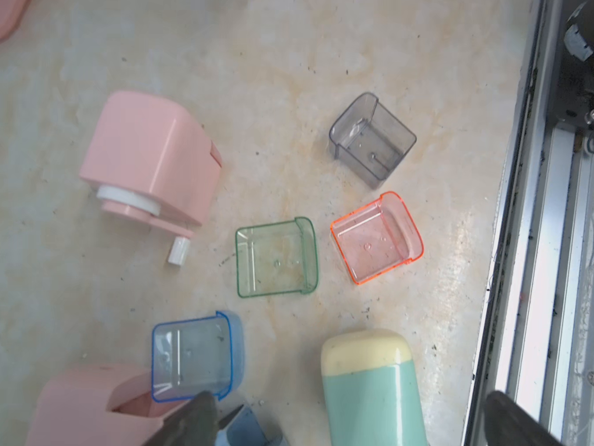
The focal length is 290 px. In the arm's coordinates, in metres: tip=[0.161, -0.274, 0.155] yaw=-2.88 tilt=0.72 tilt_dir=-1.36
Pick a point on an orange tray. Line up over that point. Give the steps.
Orange tray: at (374, 236)
Where the gripper would land: (336, 365)
Gap right in the picture ≈ 0.035 m
Gap up in the picture ≈ 0.086 m
Picture right, in the arm's axes = (cos(yaw), sin(yaw)) = (cos(-2.88), sin(-2.88)) = (-0.966, -0.259)
Picture up, in the arm's axes = (-sin(yaw), cos(yaw)) = (0.259, -0.966)
Move = gap right · picture right + gap up · picture up = 0.035 · (-0.966, -0.259) + 0.086 · (0.259, -0.966) = (-0.012, -0.092) m
New position = tip + move = (0.161, -0.274) + (-0.012, -0.092) = (0.149, -0.366) m
Distance to move = √((-0.012)² + (-0.092)²) = 0.093 m
Already lined up (within 0.02 m)? 0.093 ≥ 0.02, so no
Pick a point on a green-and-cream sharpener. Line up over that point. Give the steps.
Green-and-cream sharpener: at (370, 410)
Where the gripper would land: (336, 365)
Gap right in the picture ≈ 0.018 m
Gap up in the picture ≈ -0.020 m
Picture right, in the arm's axes = (cos(yaw), sin(yaw)) = (cos(-2.88), sin(-2.88)) = (-0.966, -0.259)
Picture up, in the arm's axes = (-sin(yaw), cos(yaw)) = (0.259, -0.966)
Move = gap right · picture right + gap up · picture up = 0.018 · (-0.966, -0.259) + (-0.020) · (0.259, -0.966) = (-0.023, 0.015) m
New position = tip + move = (0.161, -0.274) + (-0.023, 0.015) = (0.138, -0.259) m
Distance to move = √((-0.023)² + 0.015²) = 0.027 m
Already lined up (within 0.02 m)? 0.027 ≥ 0.02, so no
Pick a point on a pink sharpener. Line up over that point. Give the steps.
Pink sharpener: at (151, 155)
Where the gripper would land: (336, 365)
Gap right in the picture ≈ -0.113 m
Gap up in the picture ≈ 0.114 m
Picture right, in the arm's axes = (cos(yaw), sin(yaw)) = (cos(-2.88), sin(-2.88)) = (-0.966, -0.259)
Picture up, in the arm's axes = (-sin(yaw), cos(yaw)) = (0.259, -0.966)
Move = gap right · picture right + gap up · picture up = -0.113 · (-0.966, -0.259) + 0.114 · (0.259, -0.966) = (0.139, -0.081) m
New position = tip + move = (0.161, -0.274) + (0.139, -0.081) = (0.300, -0.355) m
Distance to move = √(0.139² + (-0.081)²) = 0.161 m
Already lined up (within 0.02 m)? 0.161 ≥ 0.02, so no
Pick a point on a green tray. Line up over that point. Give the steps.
Green tray: at (275, 257)
Where the gripper would land: (336, 365)
Gap right in the picture ≈ -0.049 m
Gap up in the picture ≈ 0.069 m
Picture right, in the arm's axes = (cos(yaw), sin(yaw)) = (cos(-2.88), sin(-2.88)) = (-0.966, -0.259)
Picture up, in the arm's axes = (-sin(yaw), cos(yaw)) = (0.259, -0.966)
Move = gap right · picture right + gap up · picture up = -0.049 · (-0.966, -0.259) + 0.069 · (0.259, -0.966) = (0.065, -0.054) m
New position = tip + move = (0.161, -0.274) + (0.065, -0.054) = (0.226, -0.328) m
Distance to move = √(0.065² + (-0.054)²) = 0.085 m
Already lined up (within 0.02 m)? 0.085 ≥ 0.02, so no
